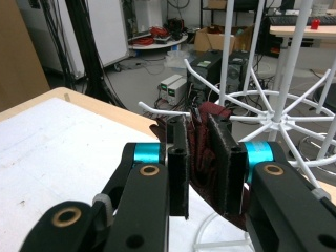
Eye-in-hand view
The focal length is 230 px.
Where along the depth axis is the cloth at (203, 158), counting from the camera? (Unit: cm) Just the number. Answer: 9.7
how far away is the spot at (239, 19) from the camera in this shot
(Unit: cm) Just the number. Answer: 284.0
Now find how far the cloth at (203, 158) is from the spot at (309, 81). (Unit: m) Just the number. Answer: 2.392
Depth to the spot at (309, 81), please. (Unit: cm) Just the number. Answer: 206.6
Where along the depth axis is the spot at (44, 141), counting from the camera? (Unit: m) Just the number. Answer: 0.514
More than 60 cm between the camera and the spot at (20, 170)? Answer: nope
